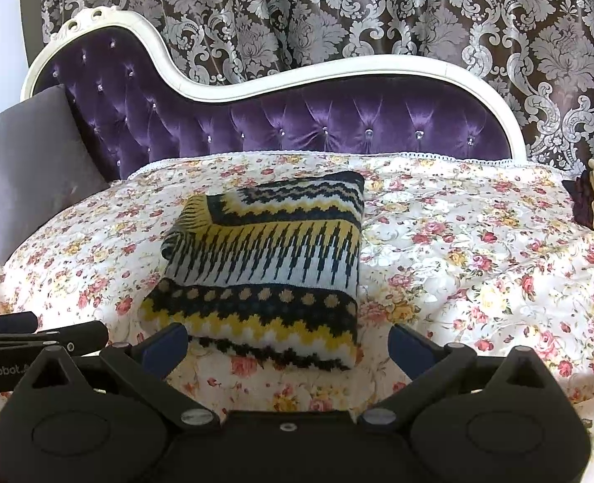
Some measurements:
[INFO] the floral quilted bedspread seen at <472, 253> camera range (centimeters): 28.5
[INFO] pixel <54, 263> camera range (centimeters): 35.8
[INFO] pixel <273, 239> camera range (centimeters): 25.9
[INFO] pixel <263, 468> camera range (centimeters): 4.1
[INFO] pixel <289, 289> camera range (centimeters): 21.7
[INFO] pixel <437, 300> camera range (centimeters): 24.3
